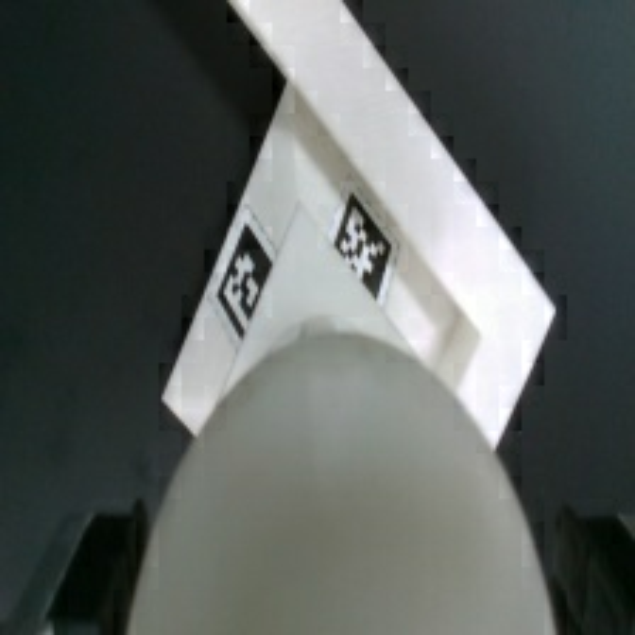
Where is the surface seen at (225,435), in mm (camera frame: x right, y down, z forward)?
(-16, 11, 72)

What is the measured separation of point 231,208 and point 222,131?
1.7cm

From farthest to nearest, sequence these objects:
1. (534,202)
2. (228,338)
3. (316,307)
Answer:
(534,202)
(228,338)
(316,307)

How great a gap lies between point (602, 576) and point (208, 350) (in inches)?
5.29

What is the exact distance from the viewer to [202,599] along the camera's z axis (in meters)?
0.066

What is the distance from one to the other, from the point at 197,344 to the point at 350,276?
0.076m

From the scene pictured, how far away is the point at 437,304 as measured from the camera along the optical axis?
0.178 meters

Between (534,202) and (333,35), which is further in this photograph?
(534,202)

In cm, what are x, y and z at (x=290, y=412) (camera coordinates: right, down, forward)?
(-0.5, 0.9, 7.2)

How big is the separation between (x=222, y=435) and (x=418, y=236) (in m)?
0.102

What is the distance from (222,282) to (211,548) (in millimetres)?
110

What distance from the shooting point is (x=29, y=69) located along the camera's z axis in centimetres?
17.0

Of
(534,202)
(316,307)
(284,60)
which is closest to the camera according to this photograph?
(316,307)

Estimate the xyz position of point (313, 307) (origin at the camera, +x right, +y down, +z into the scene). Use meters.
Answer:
(-0.002, -0.001, 0.123)

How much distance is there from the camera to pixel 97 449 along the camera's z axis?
0.620ft

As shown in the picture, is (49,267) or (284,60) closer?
(284,60)

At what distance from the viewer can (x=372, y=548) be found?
0.218 feet

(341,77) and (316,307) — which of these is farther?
(341,77)

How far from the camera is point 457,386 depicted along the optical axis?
16.7 centimetres

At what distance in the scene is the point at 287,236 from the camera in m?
0.121

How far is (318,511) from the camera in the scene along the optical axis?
0.067 meters

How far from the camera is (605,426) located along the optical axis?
20.4 centimetres
